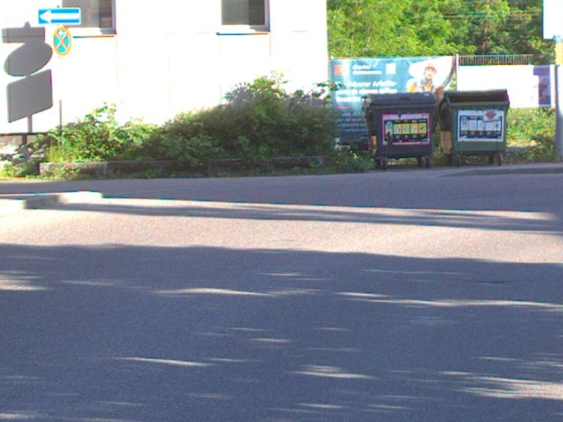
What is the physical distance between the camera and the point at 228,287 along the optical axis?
2059 centimetres

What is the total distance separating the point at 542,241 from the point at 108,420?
14573 millimetres

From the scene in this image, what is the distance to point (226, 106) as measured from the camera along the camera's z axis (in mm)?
49792

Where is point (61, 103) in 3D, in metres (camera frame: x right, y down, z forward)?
(-4.16, -2.02, 50.27)

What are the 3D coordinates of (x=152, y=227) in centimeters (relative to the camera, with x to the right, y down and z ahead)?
(-139, 17, 2870)

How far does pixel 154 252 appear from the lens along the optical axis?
24741mm

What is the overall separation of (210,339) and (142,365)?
156 cm

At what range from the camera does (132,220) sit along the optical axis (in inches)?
1181

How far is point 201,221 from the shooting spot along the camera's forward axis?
29896 millimetres

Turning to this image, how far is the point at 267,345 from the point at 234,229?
1244cm

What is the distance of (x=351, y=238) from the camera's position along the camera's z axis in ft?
87.9

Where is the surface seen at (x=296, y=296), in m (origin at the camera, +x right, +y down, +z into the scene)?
(0.12, 0.63, 19.73)

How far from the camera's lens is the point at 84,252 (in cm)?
2483

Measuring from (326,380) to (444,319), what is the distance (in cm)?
385

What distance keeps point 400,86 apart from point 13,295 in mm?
30213

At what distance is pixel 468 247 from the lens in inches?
1004

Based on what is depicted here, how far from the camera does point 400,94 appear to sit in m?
49.7

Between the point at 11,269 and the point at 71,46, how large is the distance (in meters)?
27.7

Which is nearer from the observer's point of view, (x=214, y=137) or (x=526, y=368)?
(x=526, y=368)
